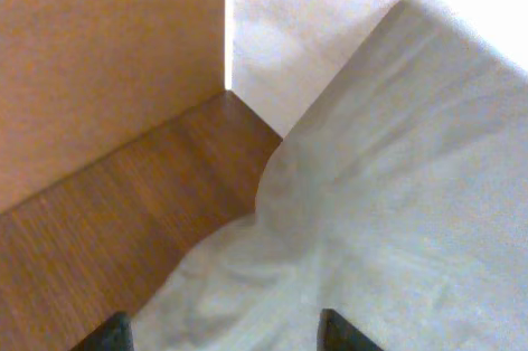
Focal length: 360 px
- the white garment at pixel column 414, row 229 L/R of the gripper: right
- the white garment at pixel column 414, row 229 forward offset from the gripper tips along the gripper's pointing direction: 15.7 centimeters
